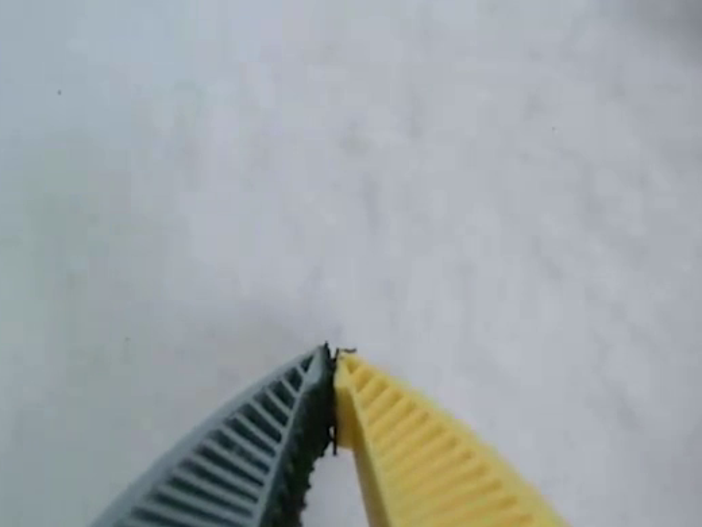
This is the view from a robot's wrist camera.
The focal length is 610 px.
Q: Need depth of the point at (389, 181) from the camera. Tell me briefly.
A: From the viewpoint of this photo, the point at (389, 181) is 173 mm away.
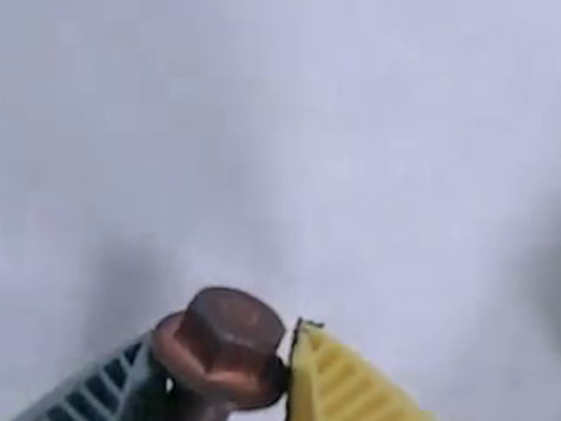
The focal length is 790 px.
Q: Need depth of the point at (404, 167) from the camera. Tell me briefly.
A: From the viewpoint of this photo, the point at (404, 167) is 137 mm away.
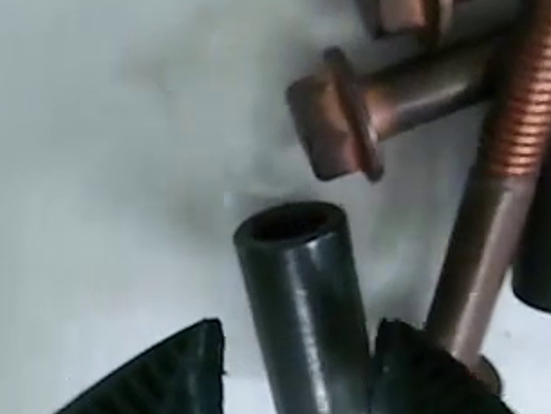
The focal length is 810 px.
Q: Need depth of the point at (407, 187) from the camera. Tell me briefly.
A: From the viewpoint of this photo, the point at (407, 187) is 138 mm away.
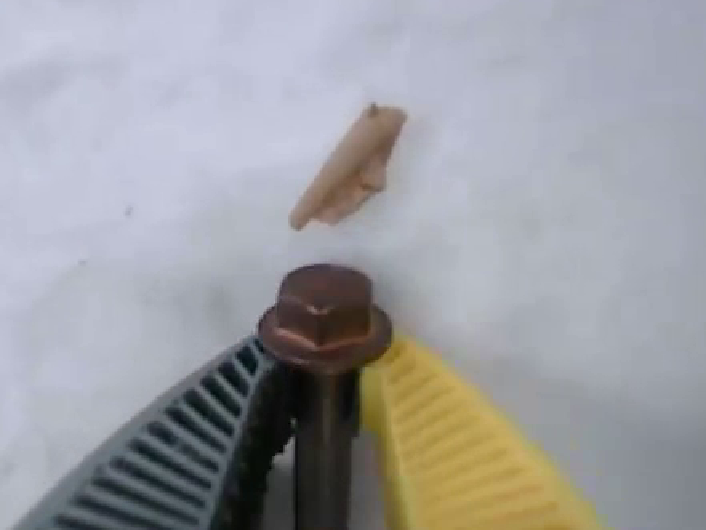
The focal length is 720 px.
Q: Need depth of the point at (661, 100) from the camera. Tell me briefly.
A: From the viewpoint of this photo, the point at (661, 100) is 113 mm away.
